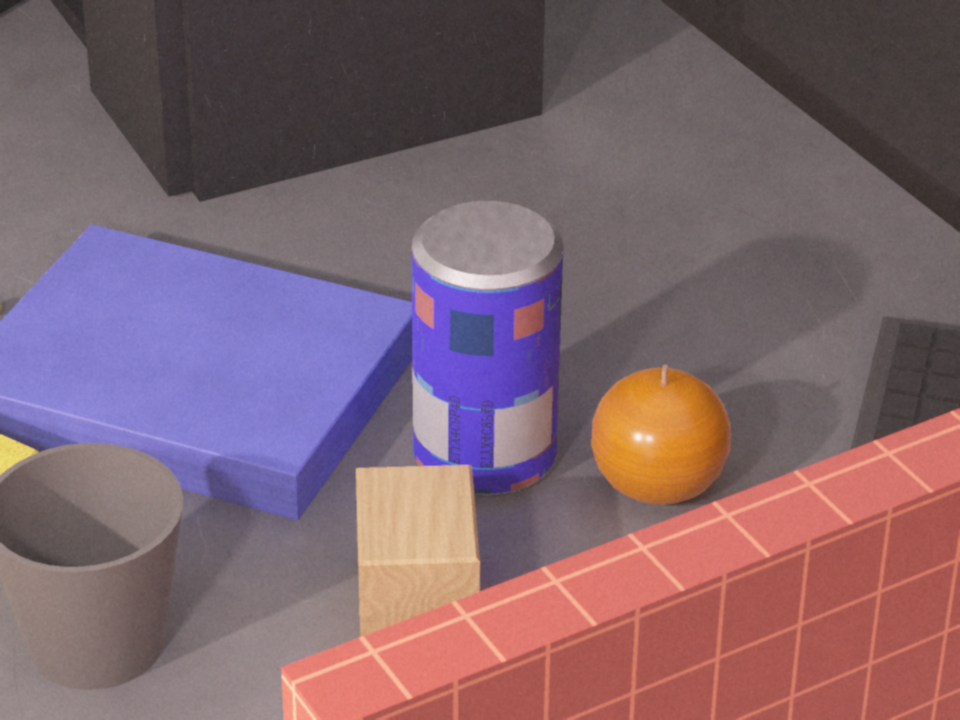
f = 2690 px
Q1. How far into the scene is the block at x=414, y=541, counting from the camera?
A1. It's about 1.11 m away.

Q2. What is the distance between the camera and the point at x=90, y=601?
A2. It's 1.08 m away.

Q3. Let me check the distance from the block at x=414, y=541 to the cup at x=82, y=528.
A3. Close to 0.14 m.

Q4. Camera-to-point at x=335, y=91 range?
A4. Close to 1.41 m.

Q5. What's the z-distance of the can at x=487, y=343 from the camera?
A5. The can at x=487, y=343 sits about 1.16 m away.

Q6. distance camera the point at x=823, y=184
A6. 1.43 m, roughly.

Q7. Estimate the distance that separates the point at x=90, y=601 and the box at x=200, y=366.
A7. ~0.20 m

